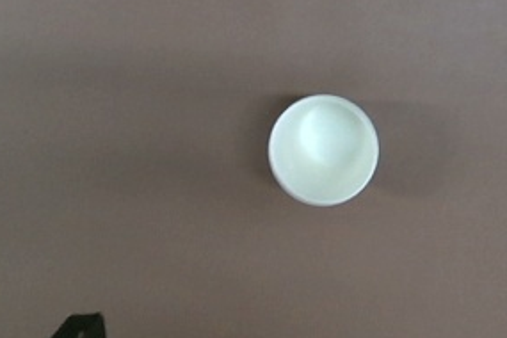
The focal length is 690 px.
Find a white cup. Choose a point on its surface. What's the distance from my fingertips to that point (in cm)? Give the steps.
Where the fingertips would meet: at (308, 320), depth ≈ 16.4 cm
White cup: at (324, 139), depth ≈ 52.4 cm
Forward = object depth − fingertip depth = 52.4 − 16.4 = 36.0 cm
Right of the fingertips ≈ -1.2 cm
Down from the fingertips ≈ -0.7 cm
Total distance = √(forward² + right² + down²) = √(36.0² + (-1.2)² + (-0.7)²) = 36.0 cm
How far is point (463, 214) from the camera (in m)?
0.560
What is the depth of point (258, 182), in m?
0.568
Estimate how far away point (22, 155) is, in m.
0.577
